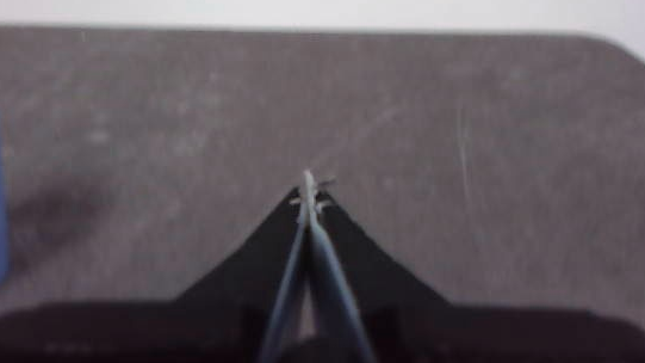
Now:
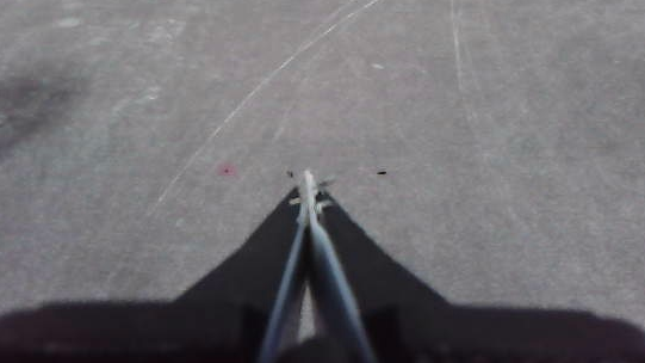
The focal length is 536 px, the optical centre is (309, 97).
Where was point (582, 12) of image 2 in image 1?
[583, 130]
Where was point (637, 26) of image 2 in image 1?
[637, 146]
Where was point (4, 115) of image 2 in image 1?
[34, 230]
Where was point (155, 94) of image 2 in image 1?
[177, 209]
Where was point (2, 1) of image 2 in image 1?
[39, 115]
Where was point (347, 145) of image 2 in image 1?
hidden
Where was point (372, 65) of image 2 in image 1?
[382, 181]
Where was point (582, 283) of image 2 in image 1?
out of view
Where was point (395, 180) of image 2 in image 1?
hidden
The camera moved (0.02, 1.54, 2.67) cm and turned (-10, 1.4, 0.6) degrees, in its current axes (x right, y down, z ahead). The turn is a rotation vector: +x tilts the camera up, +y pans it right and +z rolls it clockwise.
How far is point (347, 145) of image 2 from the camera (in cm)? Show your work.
In image 1: hidden, so can't triangulate
Depth ≈ 32.6 cm
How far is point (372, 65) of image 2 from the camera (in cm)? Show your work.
In image 1: (382, 181)
Lens distortion: small
Without the rotation = (382, 181) rotated by (10, -1.4, -0.6) degrees = (368, 86)
Parallax in y = 86 - 65 = 21 px
Pixels from centre = 86 - 97 = -11 px
Depth = (focal length * move down - pixels from centre * move ahead) / parallax = (536 * 1.54 - (-11) * 2.67) / 21 = (825.44 - (-29.37)) / 21 = 854.81 / 21 = 40.7 cm
